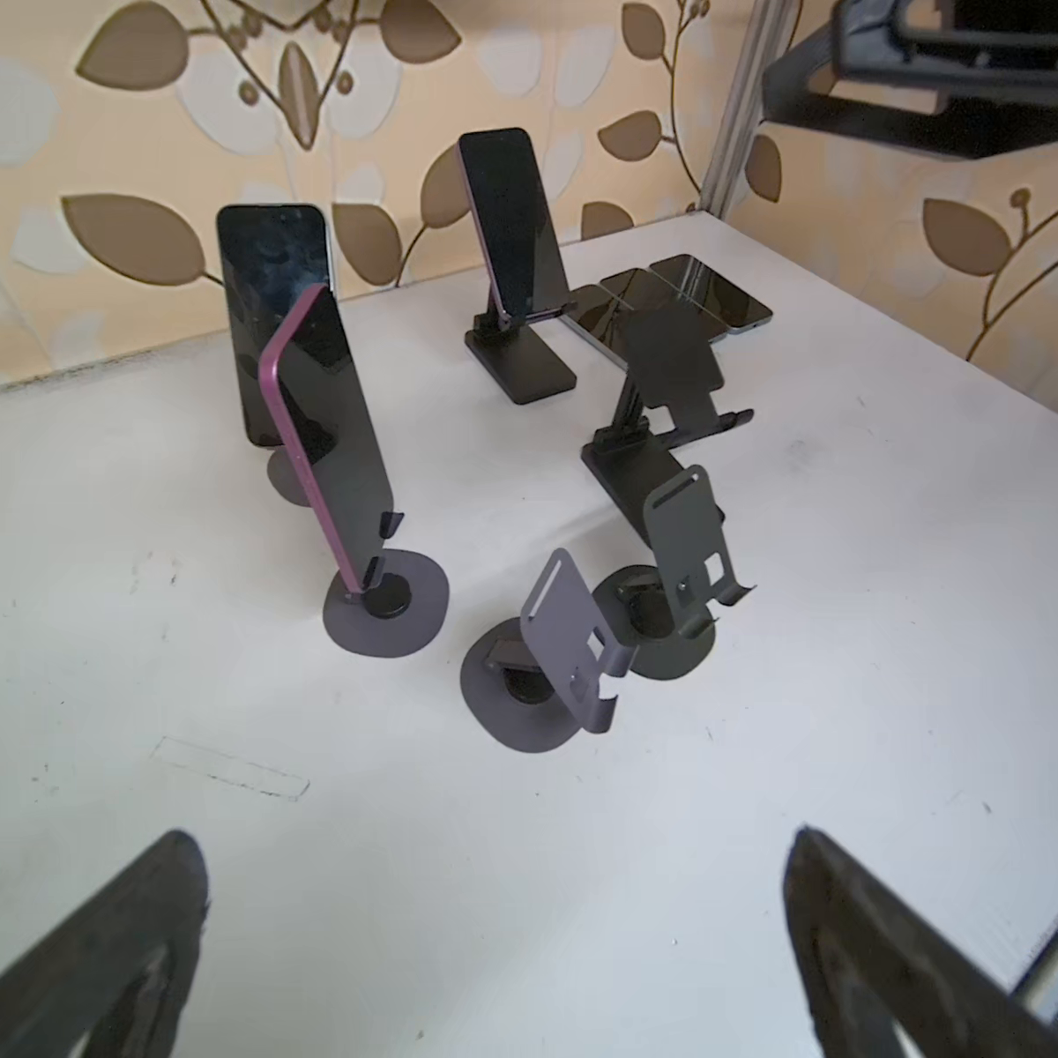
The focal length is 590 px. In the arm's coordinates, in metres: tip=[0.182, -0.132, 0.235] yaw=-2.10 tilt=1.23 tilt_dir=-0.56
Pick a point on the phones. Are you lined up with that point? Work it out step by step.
Phones: at (335, 430)
Spot straight below the gripper: (457, 1038)
Offset right in the image ≈ -0.071 m
Offset up in the image ≈ 0.204 m
Image right, in the arm's axes = (cos(yaw), sin(yaw)) = (cos(-2.10), sin(-2.10)) = (-0.505, -0.863)
Image up, in the arm's axes = (-sin(yaw), cos(yaw)) = (0.863, -0.505)
Move = offset right × image right + offset up × image up = -0.071 × (-0.505, -0.863) + 0.204 × (0.863, -0.505) = (0.212, -0.042) m
Target = tip + move = (0.182, -0.132) + (0.212, -0.042) = (0.394, -0.174) m
Length of the move = √(0.212² + (-0.042)²) = 0.216 m
Lined up (within 0.02 m)? 0.216 ≥ 0.02, so no
